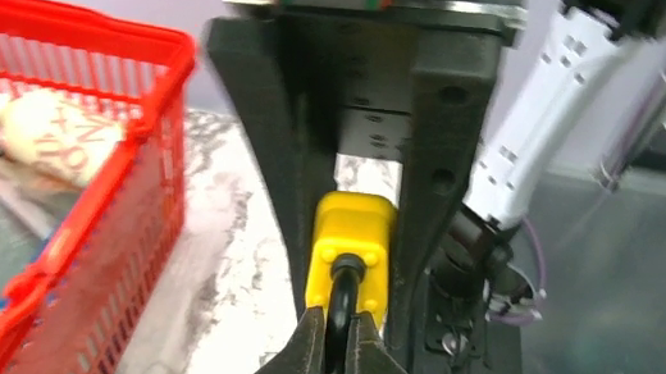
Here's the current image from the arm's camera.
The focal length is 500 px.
Input: Measure the sideways offset of the yellow plastic-cased padlock @ [354, 223] from the jaws. Use millimeters.
Output: right: 4 mm
Input: Robot self-check: advance 44 mm in gripper direction; still short of the yellow plastic-cased padlock @ [354, 223]? True or false?
Output: false
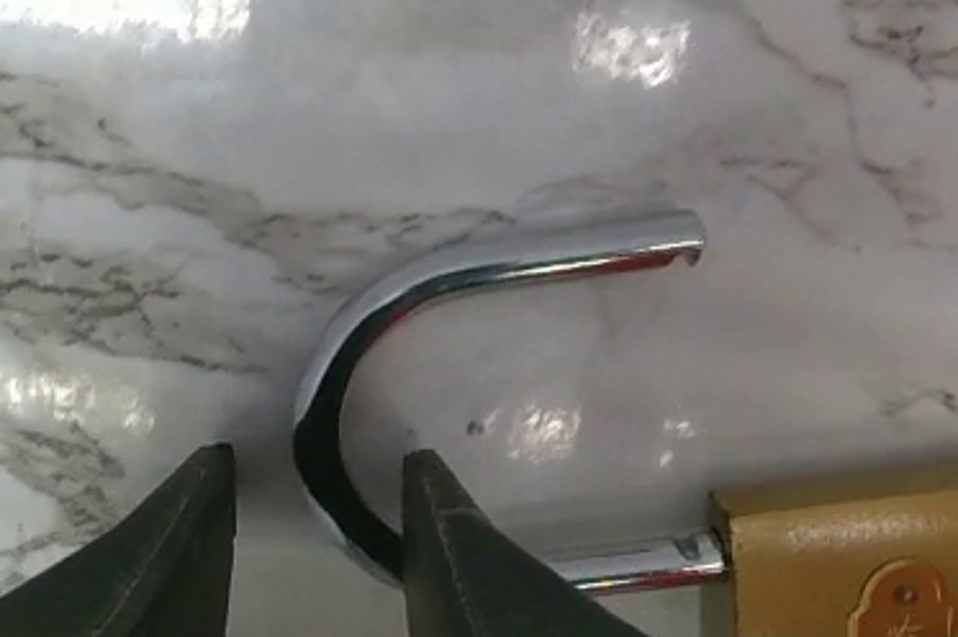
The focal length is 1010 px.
Input: Measure the sideways offset of the padlock @ [954, 556] from the jaws. Use millimeters.
Output: right: 93 mm
